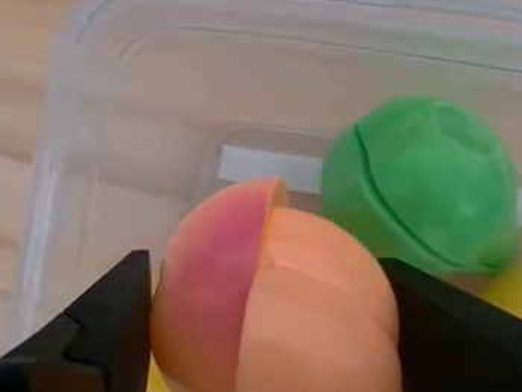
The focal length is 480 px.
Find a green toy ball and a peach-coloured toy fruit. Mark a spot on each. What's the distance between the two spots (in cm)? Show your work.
Green toy ball: pixel (421, 187), depth ≈ 12.4 cm
Peach-coloured toy fruit: pixel (275, 316), depth ≈ 7.5 cm
Gap across the image ≈ 4.8 cm
Depth gap = 12.4 - 7.5 = 4.9 cm
Total distance = sqrt(gap across the image^2 + depth gap^2) = sqrt(4.8^2 + 4.9^2) = 6.9 cm
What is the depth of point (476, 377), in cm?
7.5
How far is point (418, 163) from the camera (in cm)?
12.4
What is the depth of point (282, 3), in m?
0.169
